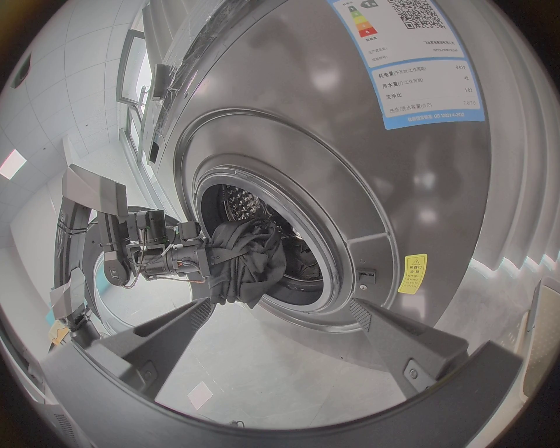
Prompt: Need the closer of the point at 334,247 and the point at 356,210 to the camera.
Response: the point at 356,210

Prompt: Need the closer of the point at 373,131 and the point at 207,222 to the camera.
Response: the point at 373,131

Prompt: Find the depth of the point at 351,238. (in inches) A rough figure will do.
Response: roughly 5 in

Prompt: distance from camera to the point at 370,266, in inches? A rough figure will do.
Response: roughly 5 in

